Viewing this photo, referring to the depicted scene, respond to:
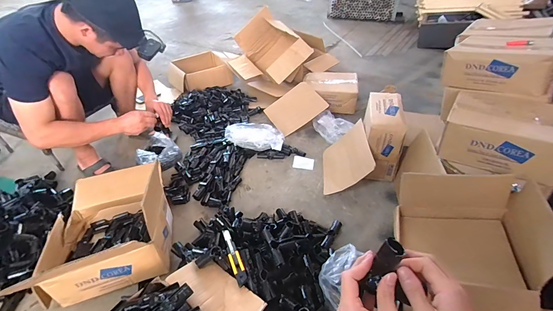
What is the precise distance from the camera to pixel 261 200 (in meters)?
1.192

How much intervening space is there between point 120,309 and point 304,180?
81.4 centimetres

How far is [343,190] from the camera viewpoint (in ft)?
3.890

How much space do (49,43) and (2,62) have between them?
14.6 cm

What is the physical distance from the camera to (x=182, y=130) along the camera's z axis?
1578mm

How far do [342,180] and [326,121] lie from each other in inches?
19.63

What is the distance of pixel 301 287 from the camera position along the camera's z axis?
788mm

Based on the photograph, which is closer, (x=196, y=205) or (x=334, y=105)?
(x=196, y=205)

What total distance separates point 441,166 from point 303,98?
906 mm

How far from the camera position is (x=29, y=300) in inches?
34.17

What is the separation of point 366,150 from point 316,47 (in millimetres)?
1248

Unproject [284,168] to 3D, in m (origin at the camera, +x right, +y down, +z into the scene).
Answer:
(0.039, 0.063, 1.339)

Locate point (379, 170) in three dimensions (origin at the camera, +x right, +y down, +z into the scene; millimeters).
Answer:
(446, 67, 1200)

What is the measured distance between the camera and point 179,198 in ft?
3.827

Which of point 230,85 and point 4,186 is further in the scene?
point 230,85

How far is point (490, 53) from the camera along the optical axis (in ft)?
3.058

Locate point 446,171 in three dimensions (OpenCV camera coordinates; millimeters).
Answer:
(585, 58, 958)

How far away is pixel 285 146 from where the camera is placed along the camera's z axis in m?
1.429

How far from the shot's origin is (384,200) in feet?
3.841

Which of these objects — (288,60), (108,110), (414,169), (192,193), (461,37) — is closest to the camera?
(414,169)

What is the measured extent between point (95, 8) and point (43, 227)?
2.554ft

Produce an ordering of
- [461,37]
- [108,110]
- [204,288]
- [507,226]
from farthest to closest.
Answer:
[108,110]
[461,37]
[507,226]
[204,288]
